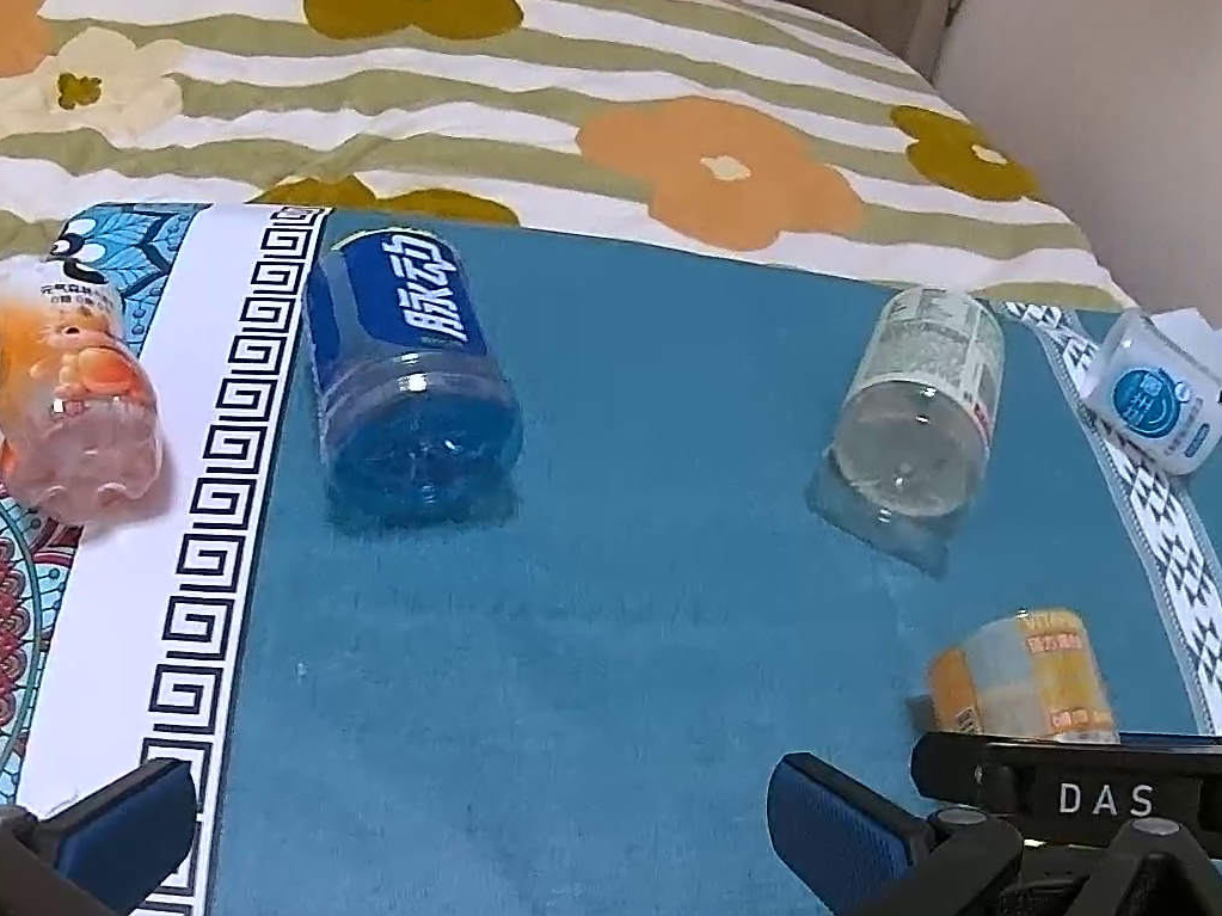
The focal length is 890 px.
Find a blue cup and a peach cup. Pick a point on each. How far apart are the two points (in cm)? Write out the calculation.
Blue cup: at (409, 377), depth ~ 26.3 cm
Peach cup: at (75, 400), depth ~ 24.7 cm
Difference across the image ~ 10.1 cm
Depth difference = 26.3 - 24.7 = 1.6 cm
Straight-line distance = sqrt(difference across the image**2 + depth difference**2) = sqrt(10.1**2 + 1.6**2) = 10.2 cm
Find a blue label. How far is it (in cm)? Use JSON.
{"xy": [1155, 391], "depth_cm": 33.8}
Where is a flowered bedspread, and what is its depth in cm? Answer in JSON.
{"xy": [379, 80], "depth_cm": 80.7}
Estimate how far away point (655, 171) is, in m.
0.76
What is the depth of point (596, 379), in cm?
34.9
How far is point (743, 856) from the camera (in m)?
0.25
